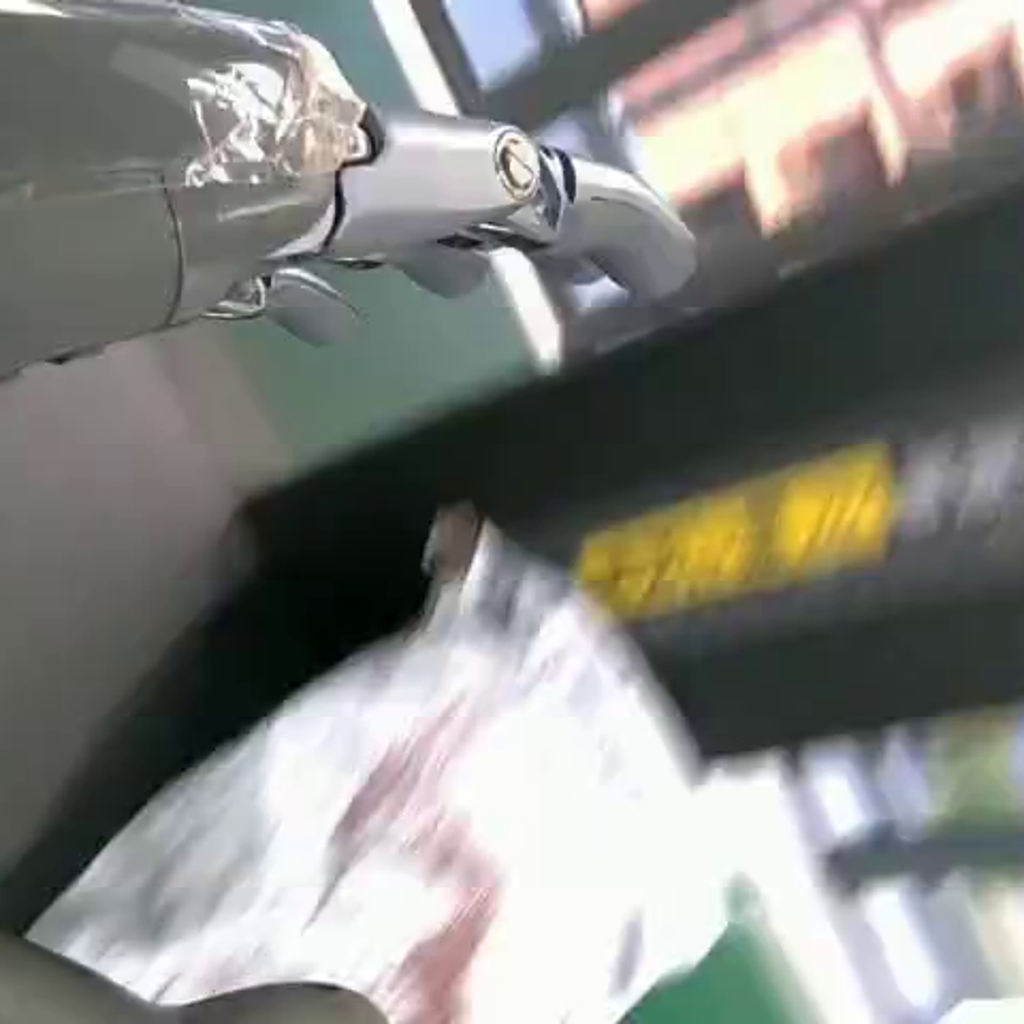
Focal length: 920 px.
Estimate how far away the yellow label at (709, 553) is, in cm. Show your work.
Real size ≈ 8.3 cm
Endpoints: (591, 591), (894, 494)
Apparent size = √((894 - 591)² + (591 - 494)²) = 318 px
Distance = focal length × real size / apparent size = 920 × 8.3 / 318 = 24.0 cm
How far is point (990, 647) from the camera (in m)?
0.214
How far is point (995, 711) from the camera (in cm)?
22.0
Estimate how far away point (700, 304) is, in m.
0.220
